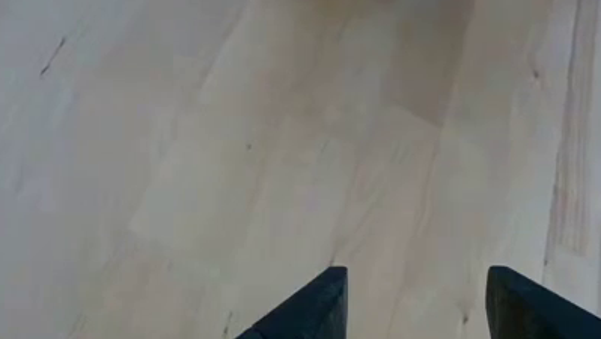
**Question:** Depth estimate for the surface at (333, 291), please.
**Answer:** As far as I can tell, the surface at (333, 291) is 0.089 m from the camera.

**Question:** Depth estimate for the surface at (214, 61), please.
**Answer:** As far as I can tell, the surface at (214, 61) is 0.283 m from the camera.

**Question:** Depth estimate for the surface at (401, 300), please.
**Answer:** As far as I can tell, the surface at (401, 300) is 0.262 m from the camera.

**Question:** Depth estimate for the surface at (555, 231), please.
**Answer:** As far as I can tell, the surface at (555, 231) is 0.310 m from the camera.

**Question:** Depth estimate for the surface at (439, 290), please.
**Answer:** As far as I can tell, the surface at (439, 290) is 0.270 m from the camera.

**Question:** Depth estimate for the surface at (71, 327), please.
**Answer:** As far as I can tell, the surface at (71, 327) is 0.218 m from the camera.

